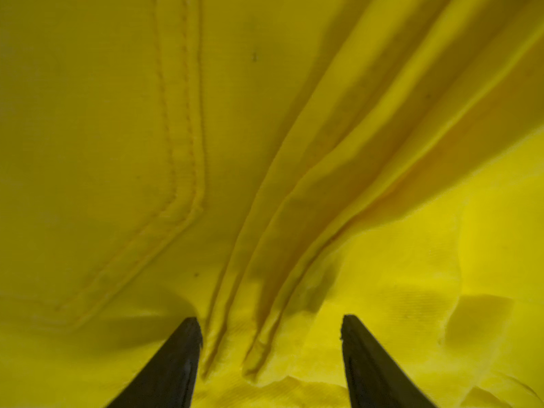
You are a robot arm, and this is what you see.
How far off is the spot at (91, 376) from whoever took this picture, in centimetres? 8.8
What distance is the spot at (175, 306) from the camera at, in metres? 0.086
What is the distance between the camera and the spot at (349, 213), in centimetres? 8.6
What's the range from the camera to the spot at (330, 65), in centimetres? 7.0
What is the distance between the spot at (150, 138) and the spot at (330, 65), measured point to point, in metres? 0.058
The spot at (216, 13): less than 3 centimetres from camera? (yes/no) No
